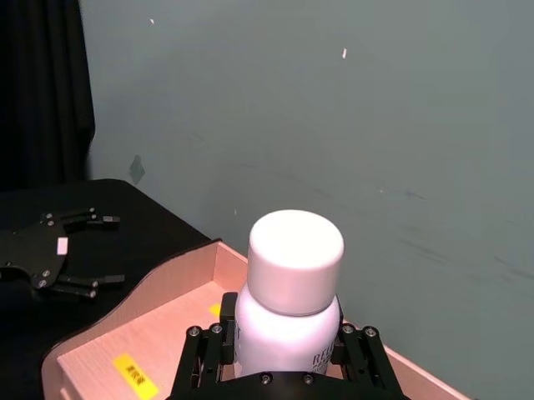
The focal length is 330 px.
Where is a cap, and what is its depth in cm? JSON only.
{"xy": [295, 246], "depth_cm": 11.4}
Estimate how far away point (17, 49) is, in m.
0.779
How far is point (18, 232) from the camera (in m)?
0.310
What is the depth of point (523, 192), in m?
0.317
